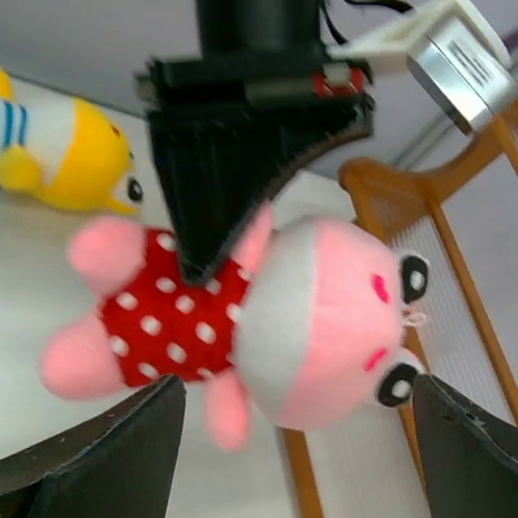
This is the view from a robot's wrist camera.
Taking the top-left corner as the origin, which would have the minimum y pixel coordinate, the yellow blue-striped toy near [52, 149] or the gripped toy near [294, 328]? The yellow blue-striped toy
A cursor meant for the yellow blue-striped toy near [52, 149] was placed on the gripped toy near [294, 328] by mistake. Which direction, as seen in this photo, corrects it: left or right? Left
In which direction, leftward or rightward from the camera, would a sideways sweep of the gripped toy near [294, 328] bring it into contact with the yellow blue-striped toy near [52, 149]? Leftward
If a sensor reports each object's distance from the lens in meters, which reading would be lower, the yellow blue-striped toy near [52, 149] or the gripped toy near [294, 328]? The gripped toy
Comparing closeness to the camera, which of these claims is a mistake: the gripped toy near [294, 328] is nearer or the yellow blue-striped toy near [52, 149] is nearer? The yellow blue-striped toy is nearer
